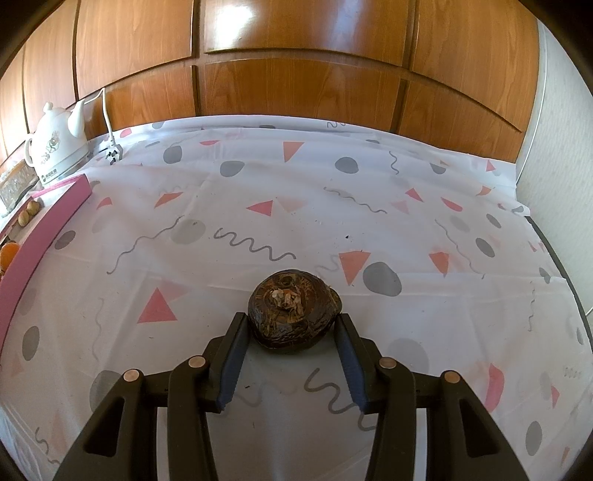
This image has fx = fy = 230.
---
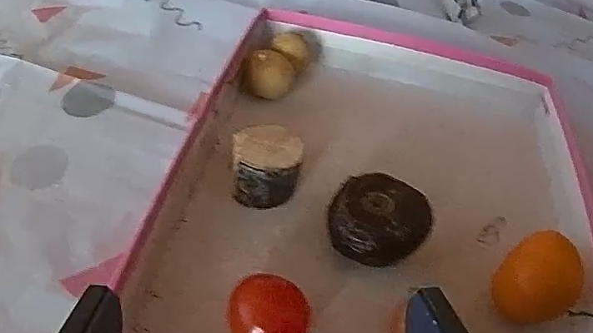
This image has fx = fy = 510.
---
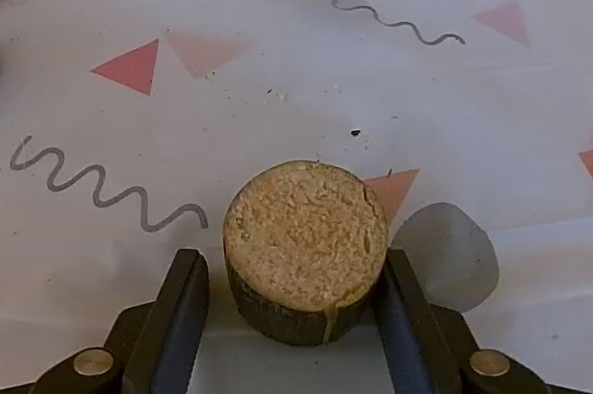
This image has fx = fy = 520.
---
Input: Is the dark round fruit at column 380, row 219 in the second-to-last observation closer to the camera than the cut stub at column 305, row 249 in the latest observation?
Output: No
